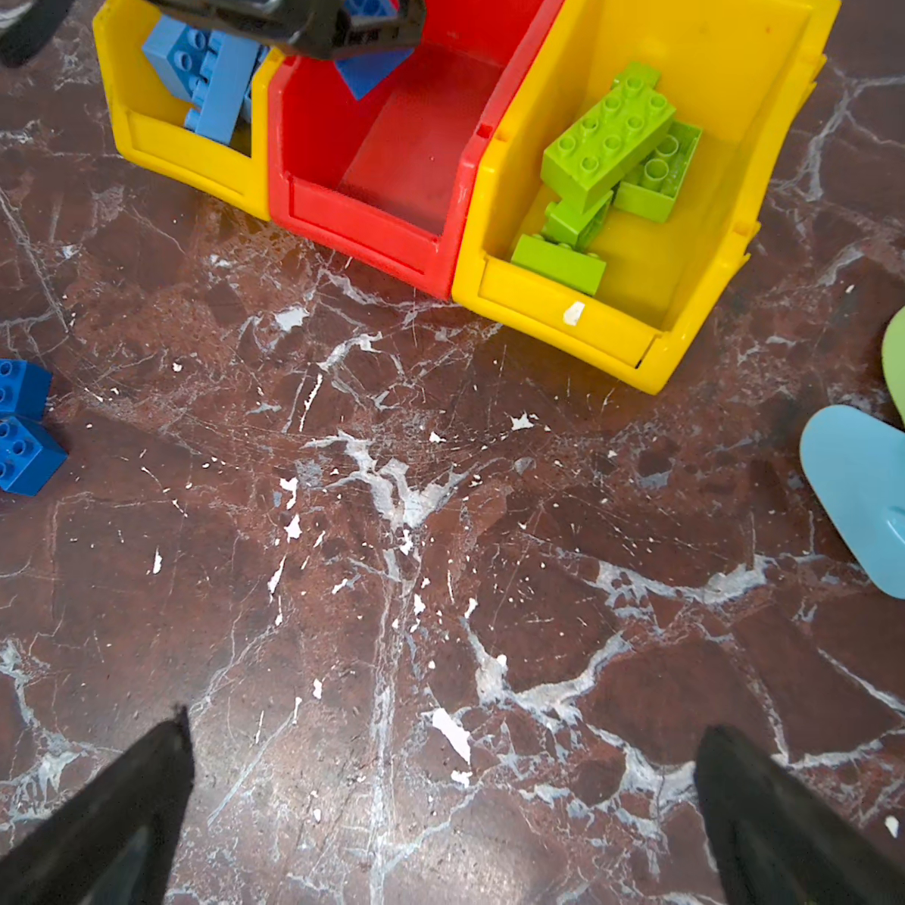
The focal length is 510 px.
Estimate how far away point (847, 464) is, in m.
0.25
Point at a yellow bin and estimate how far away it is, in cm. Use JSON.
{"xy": [736, 51], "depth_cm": 26.7}
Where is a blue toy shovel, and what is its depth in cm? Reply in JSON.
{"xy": [903, 515], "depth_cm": 25.2}
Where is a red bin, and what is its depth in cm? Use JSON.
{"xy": [372, 164], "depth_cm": 33.6}
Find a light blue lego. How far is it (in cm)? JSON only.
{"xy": [176, 45], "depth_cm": 30.6}
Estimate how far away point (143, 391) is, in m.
0.32
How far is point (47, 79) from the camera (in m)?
0.39
